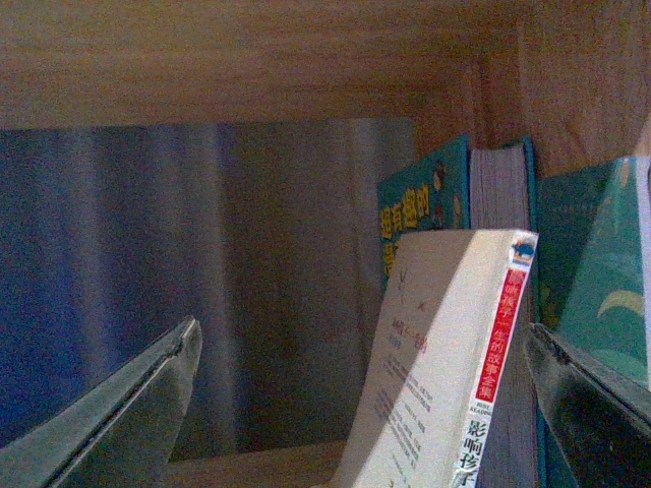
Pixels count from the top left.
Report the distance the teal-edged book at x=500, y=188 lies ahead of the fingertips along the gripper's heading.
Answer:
5.8 in
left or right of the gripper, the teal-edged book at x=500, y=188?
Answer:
right
